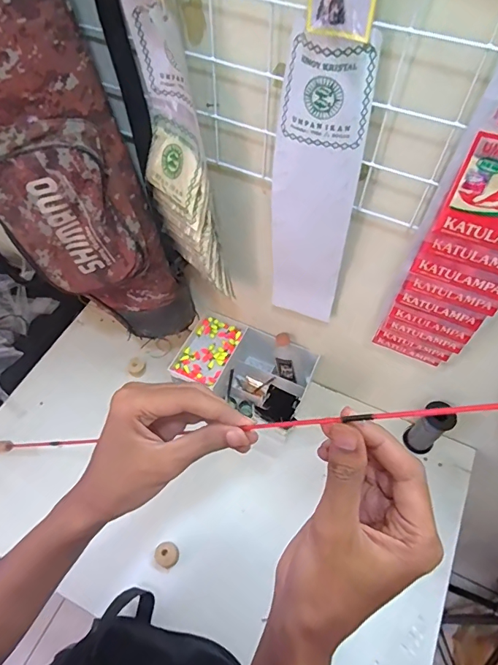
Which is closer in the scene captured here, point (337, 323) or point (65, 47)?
point (65, 47)

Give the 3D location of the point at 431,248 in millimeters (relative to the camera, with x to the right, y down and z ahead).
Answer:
(187, -86, 447)

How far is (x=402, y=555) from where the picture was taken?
23.0cm

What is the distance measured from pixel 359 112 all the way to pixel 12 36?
1.059 feet

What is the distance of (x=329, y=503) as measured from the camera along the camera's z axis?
0.238m

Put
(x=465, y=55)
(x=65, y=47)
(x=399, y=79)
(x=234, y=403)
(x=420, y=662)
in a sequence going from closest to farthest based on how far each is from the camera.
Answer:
(x=465, y=55) < (x=399, y=79) < (x=65, y=47) < (x=420, y=662) < (x=234, y=403)

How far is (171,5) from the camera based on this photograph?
39.5 centimetres

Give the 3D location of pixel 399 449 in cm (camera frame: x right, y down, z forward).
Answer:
(8.1, 6.3, 23.5)

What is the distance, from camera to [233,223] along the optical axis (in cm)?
60.0

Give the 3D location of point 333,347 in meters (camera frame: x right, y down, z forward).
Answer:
(0.140, 0.025, 0.723)

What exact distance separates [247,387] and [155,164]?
443 mm

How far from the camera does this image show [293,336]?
75.7 cm

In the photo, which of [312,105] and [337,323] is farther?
[337,323]

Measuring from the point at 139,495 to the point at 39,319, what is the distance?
0.710m

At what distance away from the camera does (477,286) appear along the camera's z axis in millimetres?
458

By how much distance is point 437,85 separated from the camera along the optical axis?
36.1cm

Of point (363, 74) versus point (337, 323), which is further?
point (337, 323)

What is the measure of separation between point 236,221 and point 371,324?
0.244 m

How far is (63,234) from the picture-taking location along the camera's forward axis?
545mm

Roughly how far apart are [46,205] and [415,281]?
434 mm

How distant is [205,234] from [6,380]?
538mm

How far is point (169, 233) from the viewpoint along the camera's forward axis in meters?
0.624

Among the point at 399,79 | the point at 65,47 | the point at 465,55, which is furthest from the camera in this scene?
the point at 65,47
